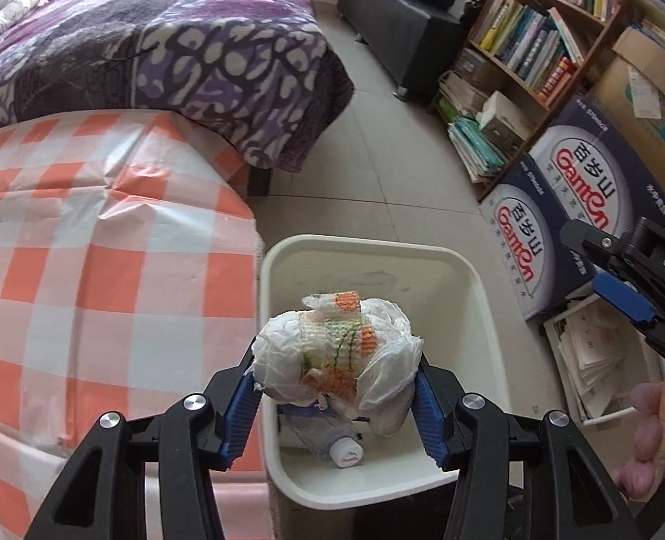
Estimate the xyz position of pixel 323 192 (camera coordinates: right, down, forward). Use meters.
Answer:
(-0.021, -0.175, 0.666)

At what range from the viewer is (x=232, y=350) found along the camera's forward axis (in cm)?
20.1

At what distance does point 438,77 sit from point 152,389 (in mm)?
1203

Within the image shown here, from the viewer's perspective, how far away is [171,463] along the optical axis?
5.0 centimetres

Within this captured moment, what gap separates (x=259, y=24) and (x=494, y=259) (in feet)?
2.426

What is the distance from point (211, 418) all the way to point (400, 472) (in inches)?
9.29

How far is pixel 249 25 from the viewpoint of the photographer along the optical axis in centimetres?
31.6

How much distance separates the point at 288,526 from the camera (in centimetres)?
33.0

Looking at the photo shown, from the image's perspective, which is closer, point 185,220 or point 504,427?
point 504,427

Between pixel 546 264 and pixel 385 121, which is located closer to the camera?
pixel 546 264

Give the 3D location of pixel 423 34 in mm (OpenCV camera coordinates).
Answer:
(304, -791, 752)

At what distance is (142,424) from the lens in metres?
0.066

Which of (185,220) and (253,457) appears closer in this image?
(253,457)

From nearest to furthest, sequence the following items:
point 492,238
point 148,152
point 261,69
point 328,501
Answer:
point 328,501 < point 148,152 < point 261,69 < point 492,238

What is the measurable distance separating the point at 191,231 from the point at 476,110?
96.4 cm

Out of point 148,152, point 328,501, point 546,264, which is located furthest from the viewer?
point 546,264

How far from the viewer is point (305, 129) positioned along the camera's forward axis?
43.8 centimetres

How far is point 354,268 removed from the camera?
0.304m

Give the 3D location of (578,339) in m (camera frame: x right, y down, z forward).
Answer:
(0.581, 0.165, 0.527)

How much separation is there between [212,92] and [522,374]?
80.8 centimetres

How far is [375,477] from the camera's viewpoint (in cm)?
22.2

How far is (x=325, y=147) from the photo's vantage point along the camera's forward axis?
2.471 feet

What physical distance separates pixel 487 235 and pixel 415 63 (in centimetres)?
66.3
